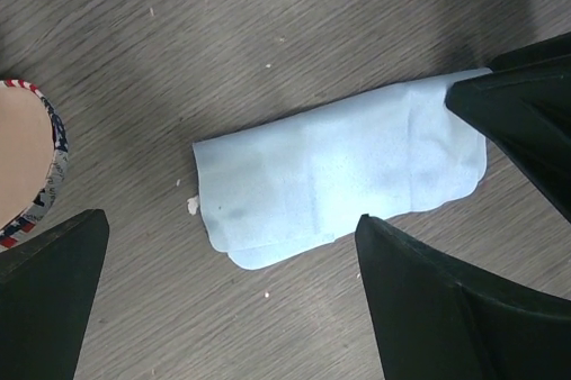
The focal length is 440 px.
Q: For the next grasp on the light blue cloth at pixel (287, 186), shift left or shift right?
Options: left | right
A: right
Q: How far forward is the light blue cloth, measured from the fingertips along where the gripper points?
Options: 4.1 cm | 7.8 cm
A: 4.1 cm
